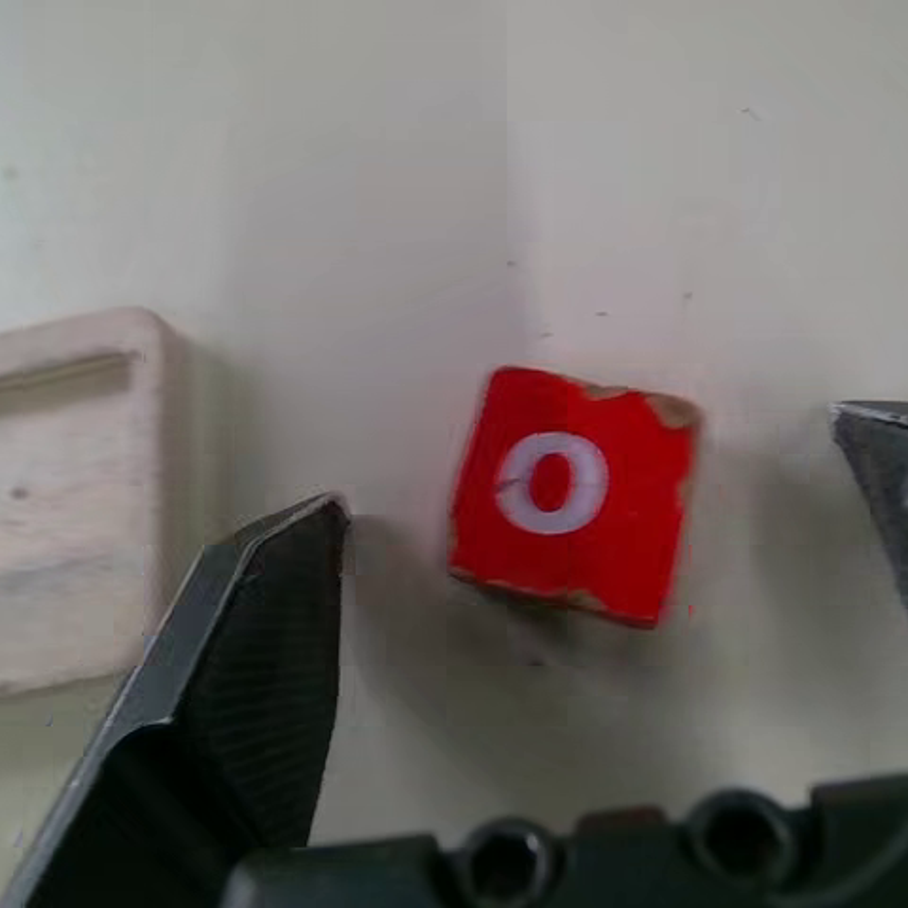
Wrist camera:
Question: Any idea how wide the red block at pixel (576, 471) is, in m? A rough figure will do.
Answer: approx. 0.03m

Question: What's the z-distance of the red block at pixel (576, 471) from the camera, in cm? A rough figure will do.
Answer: approx. 10cm

